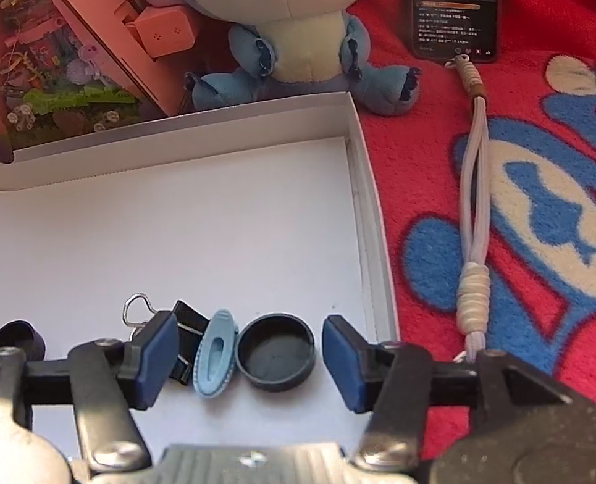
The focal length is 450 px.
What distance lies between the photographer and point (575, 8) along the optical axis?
0.310m

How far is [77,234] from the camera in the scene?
0.899 ft

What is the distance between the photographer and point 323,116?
28.4 cm

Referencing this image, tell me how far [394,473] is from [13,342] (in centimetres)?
23.0

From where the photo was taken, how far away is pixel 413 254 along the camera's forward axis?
0.227 m

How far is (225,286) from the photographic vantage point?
230mm

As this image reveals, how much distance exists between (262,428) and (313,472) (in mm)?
134

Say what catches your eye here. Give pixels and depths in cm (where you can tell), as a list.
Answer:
- shallow white box [372,212]: 21.4 cm
- cord [475,212]
- light blue clip [215,350]: 19.8 cm
- black binder clip [183,331]

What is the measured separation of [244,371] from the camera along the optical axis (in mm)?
187

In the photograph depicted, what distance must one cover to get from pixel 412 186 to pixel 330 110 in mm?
71

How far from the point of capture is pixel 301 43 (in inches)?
11.12

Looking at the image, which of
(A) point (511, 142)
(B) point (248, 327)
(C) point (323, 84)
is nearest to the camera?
(B) point (248, 327)

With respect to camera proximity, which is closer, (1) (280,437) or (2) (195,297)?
(1) (280,437)

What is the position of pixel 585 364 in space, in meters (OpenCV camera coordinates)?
(0.128, 0.056, 0.171)

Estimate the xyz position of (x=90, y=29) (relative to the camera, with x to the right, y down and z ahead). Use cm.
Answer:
(-13.7, -14.2, 26.2)

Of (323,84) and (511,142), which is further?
(323,84)

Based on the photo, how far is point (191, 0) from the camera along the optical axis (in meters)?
0.277

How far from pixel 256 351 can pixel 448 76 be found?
26.7cm
